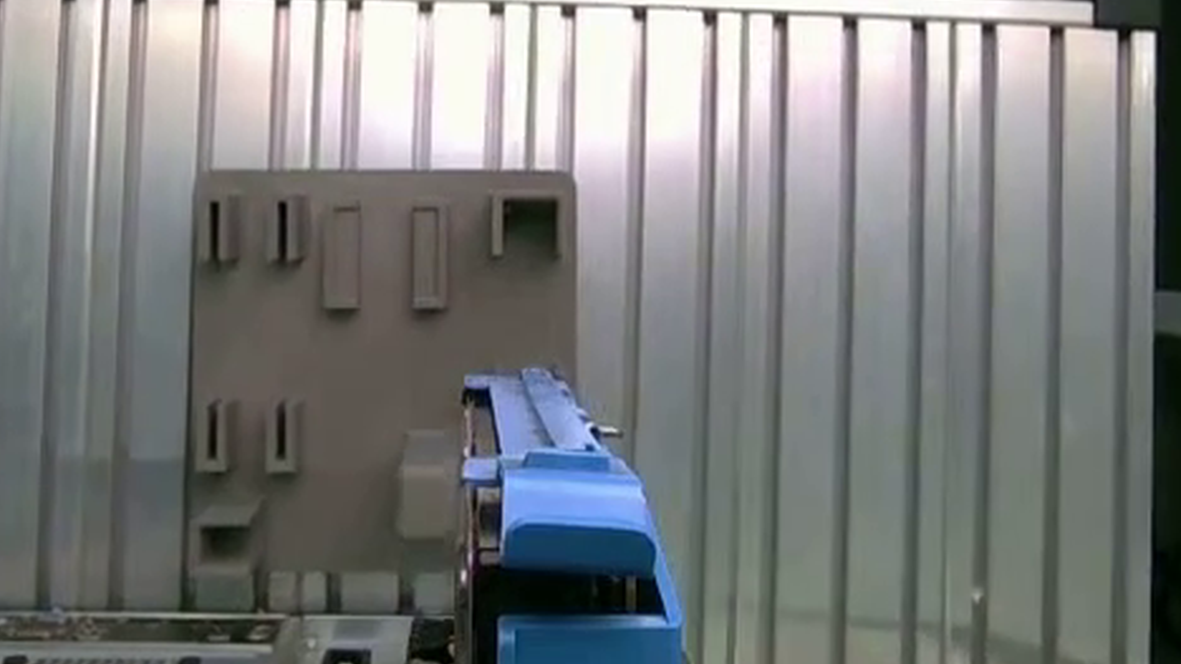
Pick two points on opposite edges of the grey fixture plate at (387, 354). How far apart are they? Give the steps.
Physical size ≈ 23.9 cm
Opposite edges: (377, 608), (384, 169)
Apparent size = √((384 - 377)² + (608 - 169)²) = 439 px
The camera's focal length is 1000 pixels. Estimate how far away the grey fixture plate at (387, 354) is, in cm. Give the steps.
Distance = focal length × physical size / apparent size = 1000 × 23.9 / 439 = 54.4 cm
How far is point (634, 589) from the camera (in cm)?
11.4
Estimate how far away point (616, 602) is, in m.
0.113
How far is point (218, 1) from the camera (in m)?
0.552
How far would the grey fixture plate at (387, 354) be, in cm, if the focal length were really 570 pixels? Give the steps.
Distance = focal length × physical size / apparent size = 570 × 23.9 / 439 = 31.0 cm
